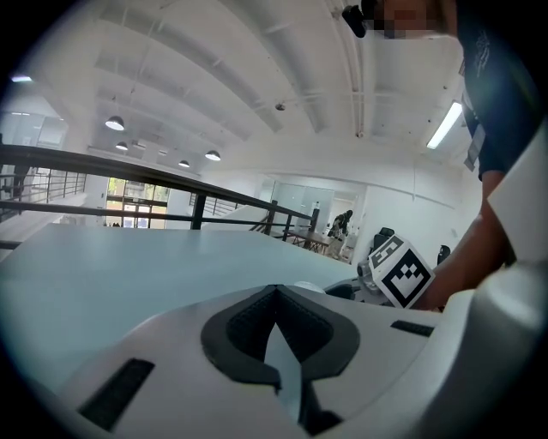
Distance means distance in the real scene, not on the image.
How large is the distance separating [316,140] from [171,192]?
6.400m

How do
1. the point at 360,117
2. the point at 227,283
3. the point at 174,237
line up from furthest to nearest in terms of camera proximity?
the point at 360,117 > the point at 174,237 > the point at 227,283

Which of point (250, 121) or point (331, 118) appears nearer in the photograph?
point (331, 118)

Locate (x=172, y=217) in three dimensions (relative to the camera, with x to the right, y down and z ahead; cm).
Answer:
(-60.9, -1.4, 66.2)

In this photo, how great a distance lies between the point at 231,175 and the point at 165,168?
3439mm

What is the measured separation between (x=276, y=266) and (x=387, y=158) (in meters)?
3.750

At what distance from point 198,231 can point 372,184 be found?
139.95 inches

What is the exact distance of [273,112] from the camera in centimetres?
307.3

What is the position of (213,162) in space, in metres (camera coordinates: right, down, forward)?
(-2.941, -2.812, 5.718)

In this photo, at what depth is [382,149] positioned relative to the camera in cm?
245.0

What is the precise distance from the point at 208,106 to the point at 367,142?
4.639 m

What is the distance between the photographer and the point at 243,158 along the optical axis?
4.731 meters

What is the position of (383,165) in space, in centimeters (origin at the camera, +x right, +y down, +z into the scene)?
(266.5, -132.7, 245.7)

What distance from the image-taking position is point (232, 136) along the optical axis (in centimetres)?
446.7

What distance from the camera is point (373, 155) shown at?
2.575 meters

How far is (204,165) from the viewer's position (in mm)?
6139

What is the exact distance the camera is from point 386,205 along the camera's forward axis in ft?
8.242

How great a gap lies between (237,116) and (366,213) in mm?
4694

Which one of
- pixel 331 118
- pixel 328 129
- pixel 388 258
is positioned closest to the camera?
pixel 388 258

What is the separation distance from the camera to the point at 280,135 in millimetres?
3914

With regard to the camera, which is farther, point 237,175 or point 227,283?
point 237,175

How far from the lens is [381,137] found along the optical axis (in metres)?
2.435
